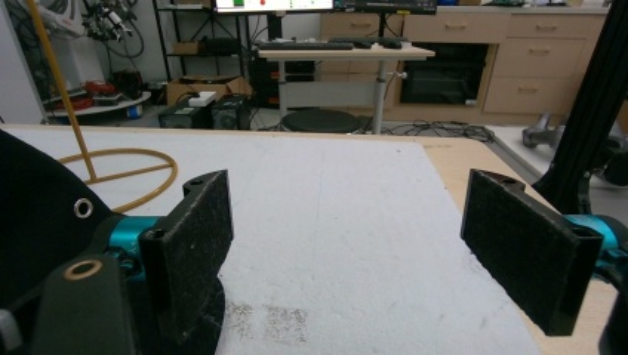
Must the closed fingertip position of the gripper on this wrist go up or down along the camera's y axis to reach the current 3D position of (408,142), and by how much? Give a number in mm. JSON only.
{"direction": "up", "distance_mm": 55}

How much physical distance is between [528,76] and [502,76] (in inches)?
7.43

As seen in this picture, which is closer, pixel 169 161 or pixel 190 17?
pixel 169 161

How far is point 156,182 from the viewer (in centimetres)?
32.1

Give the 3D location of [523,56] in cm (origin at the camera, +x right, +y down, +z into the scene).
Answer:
(161.4, -93.2, 244.4)

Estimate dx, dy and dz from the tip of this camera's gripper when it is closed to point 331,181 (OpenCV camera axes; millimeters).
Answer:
(9, -5, 212)

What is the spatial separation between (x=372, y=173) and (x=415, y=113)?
2.518m

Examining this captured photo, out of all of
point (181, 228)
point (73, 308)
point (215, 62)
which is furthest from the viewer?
point (215, 62)

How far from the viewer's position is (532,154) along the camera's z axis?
6.933ft

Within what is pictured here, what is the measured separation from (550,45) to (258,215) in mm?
2981

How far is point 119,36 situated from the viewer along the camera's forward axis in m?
2.500

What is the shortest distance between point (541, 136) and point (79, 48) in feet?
10.937

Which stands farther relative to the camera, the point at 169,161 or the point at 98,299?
the point at 169,161

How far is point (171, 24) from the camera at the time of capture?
2.886 metres

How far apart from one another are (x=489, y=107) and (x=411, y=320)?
2900mm

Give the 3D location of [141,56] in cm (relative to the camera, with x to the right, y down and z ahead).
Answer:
(-158.3, -112.1, 294.5)

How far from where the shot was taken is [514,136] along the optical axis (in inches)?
94.52

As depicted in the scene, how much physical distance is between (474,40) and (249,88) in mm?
1761

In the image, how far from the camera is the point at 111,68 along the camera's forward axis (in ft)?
9.496

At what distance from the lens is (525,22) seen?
7.689 ft

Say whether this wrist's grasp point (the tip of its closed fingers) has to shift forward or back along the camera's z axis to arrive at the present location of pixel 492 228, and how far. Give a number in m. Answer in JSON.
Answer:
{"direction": "back", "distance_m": 0.023}

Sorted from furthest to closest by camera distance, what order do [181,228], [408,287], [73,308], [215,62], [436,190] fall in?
[215,62], [436,190], [408,287], [181,228], [73,308]

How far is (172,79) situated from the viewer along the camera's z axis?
3000 millimetres

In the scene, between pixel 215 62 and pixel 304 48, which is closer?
pixel 304 48

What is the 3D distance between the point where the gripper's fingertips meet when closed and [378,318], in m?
0.101

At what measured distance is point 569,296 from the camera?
0.217ft

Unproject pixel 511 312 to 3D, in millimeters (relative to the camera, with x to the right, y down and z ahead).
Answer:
(114, 78, 184)
